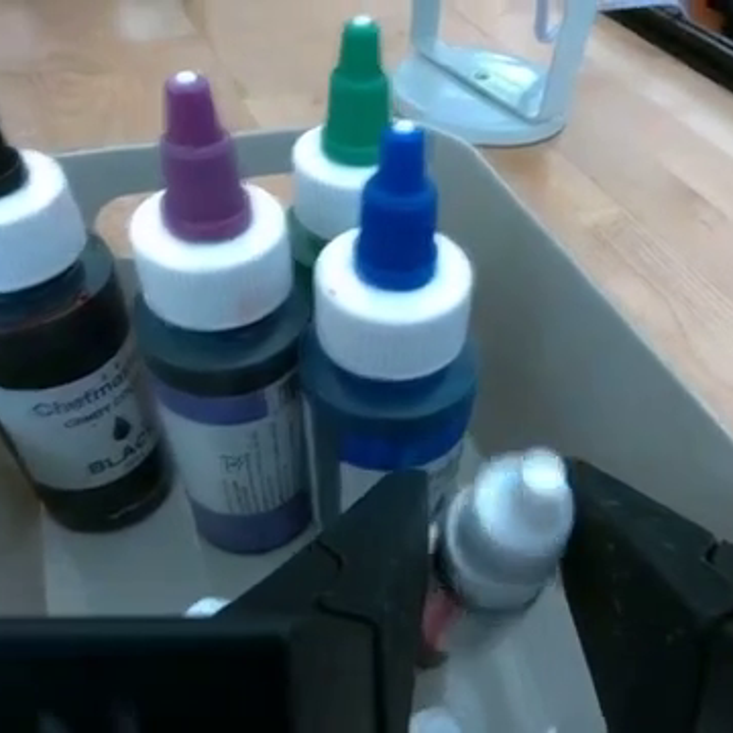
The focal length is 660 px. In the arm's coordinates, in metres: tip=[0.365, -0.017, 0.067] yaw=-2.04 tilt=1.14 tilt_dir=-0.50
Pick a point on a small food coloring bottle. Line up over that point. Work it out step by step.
Small food coloring bottle: pixel (25, 298)
Going straight down, the gripper lands at: (451, 662)
Error right in the image ≈ -0.087 m
Error up in the image ≈ 0.032 m
Image right, in the arm's axes = (cos(yaw), sin(yaw)) = (cos(-2.04), sin(-2.04)) = (-0.452, -0.892)
Image up, in the arm's axes = (-sin(yaw), cos(yaw)) = (0.892, -0.452)
Move = error right · image right + error up · image up = -0.087 · (-0.452, -0.892) + 0.032 · (0.892, -0.452) = (0.068, 0.063) m
Target = tip + move = (0.365, -0.017) + (0.068, 0.063) = (0.433, 0.046) m
Length of the move = √(0.068² + 0.063²) = 0.093 m
Lined up to begin with (within 0.02 m)? 0.093 ≥ 0.02, so no
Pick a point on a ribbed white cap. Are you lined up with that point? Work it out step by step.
Ribbed white cap: pixel (214, 284)
Going straight down, the gripper lands at: (451, 662)
Error right in the image ≈ -0.048 m
Error up in the image ≈ 0.024 m
Image right, in the arm's axes = (cos(yaw), sin(yaw)) = (cos(-2.04), sin(-2.04)) = (-0.452, -0.892)
Image up, in the arm's axes = (-sin(yaw), cos(yaw)) = (0.892, -0.452)
Move = error right · image right + error up · image up = -0.048 · (-0.452, -0.892) + 0.024 · (0.892, -0.452) = (0.043, 0.032) m
Target = tip + move = (0.365, -0.017) + (0.043, 0.032) = (0.408, 0.015) m
Length of the move = √(0.043² + 0.032²) = 0.054 m
Lined up (within 0.02 m)? 0.054 ≥ 0.02, so no
